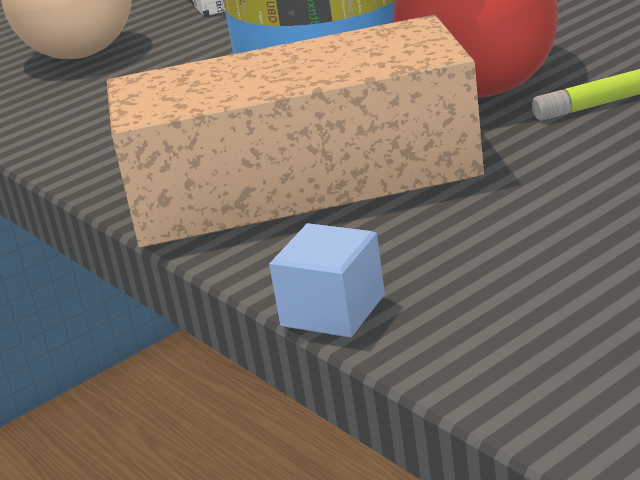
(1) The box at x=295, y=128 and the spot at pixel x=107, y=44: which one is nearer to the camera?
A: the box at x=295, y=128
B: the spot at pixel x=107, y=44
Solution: A
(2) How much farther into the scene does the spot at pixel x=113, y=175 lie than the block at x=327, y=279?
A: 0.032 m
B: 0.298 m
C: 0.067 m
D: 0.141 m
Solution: D
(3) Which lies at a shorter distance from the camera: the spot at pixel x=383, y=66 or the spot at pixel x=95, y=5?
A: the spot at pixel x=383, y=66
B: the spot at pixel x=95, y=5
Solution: A
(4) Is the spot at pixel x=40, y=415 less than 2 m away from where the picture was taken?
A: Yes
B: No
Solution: A
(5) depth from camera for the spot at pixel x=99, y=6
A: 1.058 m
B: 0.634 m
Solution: B
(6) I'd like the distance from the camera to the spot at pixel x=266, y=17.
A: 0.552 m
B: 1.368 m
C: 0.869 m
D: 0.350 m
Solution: A
